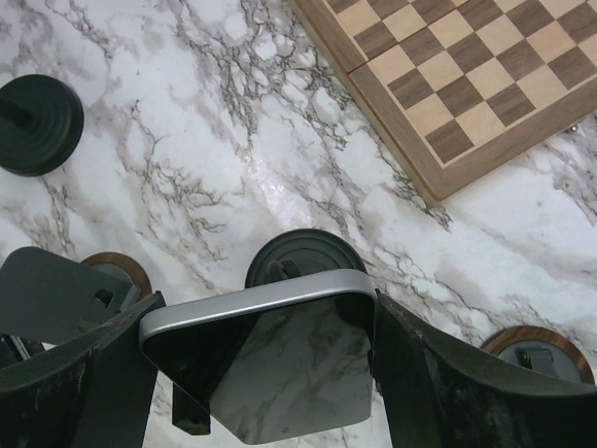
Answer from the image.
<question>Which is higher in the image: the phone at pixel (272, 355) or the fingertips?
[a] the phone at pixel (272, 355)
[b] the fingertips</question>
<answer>b</answer>
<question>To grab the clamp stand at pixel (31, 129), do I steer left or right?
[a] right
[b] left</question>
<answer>b</answer>
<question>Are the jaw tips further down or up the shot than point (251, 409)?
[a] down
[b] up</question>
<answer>b</answer>
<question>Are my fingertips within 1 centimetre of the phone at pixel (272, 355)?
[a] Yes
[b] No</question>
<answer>b</answer>
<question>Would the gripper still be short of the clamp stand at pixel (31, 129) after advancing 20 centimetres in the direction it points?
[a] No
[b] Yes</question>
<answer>b</answer>
